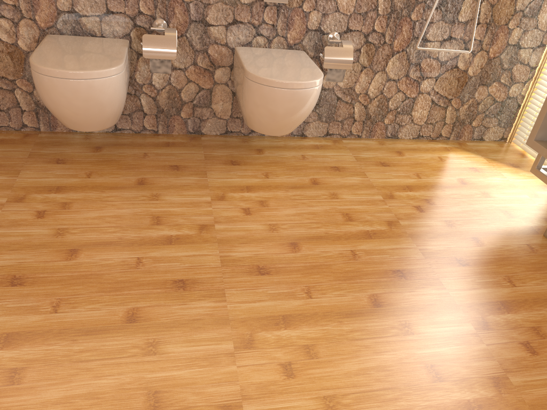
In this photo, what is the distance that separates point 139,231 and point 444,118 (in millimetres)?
1968

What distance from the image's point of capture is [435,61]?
2.66 metres

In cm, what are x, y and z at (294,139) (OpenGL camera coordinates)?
(12, 38, -276)

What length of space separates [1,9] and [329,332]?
199 cm

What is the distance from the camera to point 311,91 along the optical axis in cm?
210

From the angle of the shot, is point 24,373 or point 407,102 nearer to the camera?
point 24,373

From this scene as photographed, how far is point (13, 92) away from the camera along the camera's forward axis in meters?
2.32

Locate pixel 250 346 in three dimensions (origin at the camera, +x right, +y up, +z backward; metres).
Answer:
(-0.07, -0.43, -1.46)

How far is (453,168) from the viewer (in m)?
2.68

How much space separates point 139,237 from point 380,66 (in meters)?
1.62

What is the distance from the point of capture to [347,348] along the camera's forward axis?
1491 millimetres

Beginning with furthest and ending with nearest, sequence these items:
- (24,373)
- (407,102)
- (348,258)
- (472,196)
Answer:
(407,102) → (472,196) → (348,258) → (24,373)

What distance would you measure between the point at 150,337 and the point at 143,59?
4.83 ft

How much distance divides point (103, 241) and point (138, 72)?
100 cm

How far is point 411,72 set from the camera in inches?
105

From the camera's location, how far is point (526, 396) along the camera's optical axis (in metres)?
1.42

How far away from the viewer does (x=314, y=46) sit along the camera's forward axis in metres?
2.48

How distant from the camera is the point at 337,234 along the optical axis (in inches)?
79.1

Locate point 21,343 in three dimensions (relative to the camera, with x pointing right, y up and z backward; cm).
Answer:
(-73, -40, -137)

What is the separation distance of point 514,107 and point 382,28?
107 centimetres

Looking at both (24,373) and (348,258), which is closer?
(24,373)

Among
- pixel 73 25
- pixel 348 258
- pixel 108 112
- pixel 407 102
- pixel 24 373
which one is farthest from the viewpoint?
pixel 407 102

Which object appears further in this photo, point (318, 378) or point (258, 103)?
point (258, 103)
